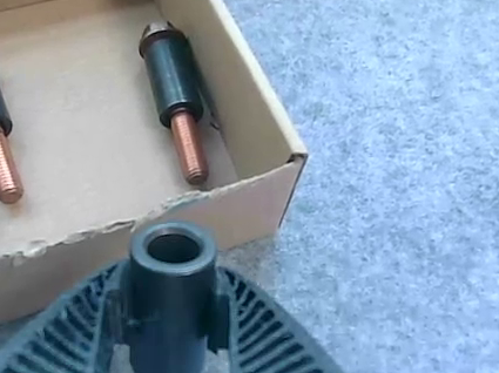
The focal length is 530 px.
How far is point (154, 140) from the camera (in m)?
0.22
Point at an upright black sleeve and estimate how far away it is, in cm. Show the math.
Location: (168, 300)
Endpoints: (124, 298), (213, 309)
Size in pixels = √((213 - 124)² + (309 - 298)²) = 90 px
Real size ≈ 2.0 cm
Depth = focal length × real size / size in pixels = 530 × 2.0 / 90 = 11.8 cm
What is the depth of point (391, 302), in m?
0.18
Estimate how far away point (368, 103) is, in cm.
23.0
